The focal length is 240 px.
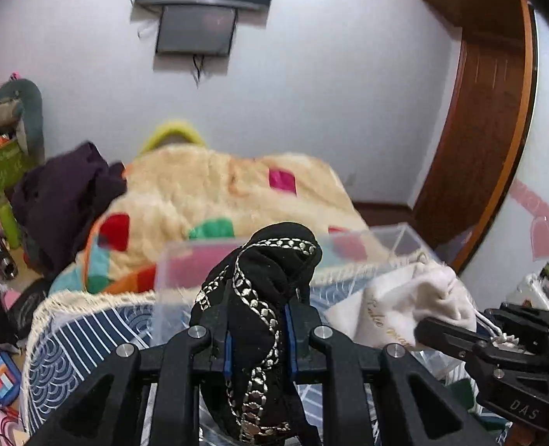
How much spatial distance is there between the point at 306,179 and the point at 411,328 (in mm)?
625

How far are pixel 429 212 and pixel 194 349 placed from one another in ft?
7.832

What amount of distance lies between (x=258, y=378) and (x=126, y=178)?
0.637 m

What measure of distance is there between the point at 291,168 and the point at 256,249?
639mm

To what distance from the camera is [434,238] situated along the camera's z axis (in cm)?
185.0

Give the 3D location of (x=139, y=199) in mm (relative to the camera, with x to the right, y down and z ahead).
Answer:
(-311, -56, 488)

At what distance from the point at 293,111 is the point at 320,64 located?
0.364m

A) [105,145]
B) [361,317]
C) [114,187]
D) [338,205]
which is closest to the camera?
[361,317]

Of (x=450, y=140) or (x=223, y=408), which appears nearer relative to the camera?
(x=223, y=408)

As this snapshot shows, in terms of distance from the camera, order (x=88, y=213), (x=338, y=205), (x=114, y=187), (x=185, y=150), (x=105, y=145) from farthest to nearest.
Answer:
(x=105, y=145)
(x=338, y=205)
(x=185, y=150)
(x=114, y=187)
(x=88, y=213)

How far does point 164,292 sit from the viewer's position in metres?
0.149

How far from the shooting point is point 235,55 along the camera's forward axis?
107.0cm

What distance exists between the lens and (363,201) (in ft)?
6.514

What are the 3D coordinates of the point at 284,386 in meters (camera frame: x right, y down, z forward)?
(0.005, 0.063, 0.077)

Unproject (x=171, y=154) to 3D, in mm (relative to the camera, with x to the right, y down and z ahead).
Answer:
(-293, -199, 618)

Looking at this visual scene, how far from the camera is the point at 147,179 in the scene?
1.808ft

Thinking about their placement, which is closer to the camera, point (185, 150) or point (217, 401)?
point (217, 401)

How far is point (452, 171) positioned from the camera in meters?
1.650

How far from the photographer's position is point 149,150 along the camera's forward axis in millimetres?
1201

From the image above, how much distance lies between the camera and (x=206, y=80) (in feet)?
3.632

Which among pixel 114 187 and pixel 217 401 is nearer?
pixel 217 401

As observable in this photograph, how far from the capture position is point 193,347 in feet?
0.229

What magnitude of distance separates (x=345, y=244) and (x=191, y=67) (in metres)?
1.284
